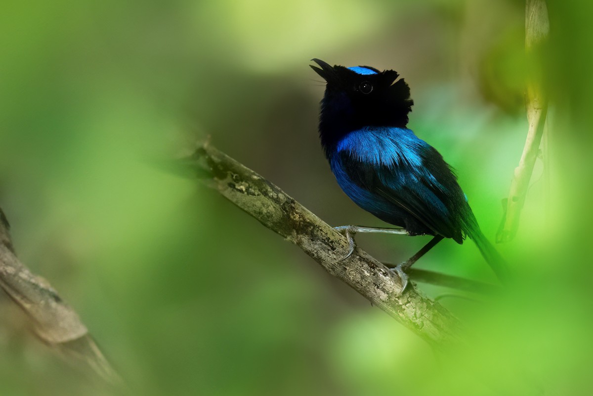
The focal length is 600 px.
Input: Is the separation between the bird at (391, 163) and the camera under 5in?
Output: nope
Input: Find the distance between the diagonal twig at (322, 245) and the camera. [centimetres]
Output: about 23.6cm
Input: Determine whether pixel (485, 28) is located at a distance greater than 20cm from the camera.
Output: yep
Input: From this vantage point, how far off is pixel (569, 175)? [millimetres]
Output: about 240mm
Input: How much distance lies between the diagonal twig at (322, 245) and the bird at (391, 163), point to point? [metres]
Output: about 0.044m
